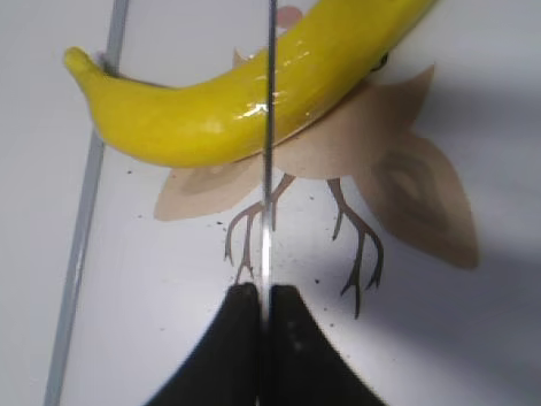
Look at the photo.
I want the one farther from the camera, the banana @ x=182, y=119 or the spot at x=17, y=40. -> The spot at x=17, y=40.
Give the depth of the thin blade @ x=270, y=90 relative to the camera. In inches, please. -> About 8.4 in.
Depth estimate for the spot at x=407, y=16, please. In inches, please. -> About 8.6 in.
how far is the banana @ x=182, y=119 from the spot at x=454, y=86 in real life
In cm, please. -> About 11.2 cm.
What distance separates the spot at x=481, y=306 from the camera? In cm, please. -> About 22.6 cm.
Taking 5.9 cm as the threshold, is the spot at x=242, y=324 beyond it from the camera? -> Yes.
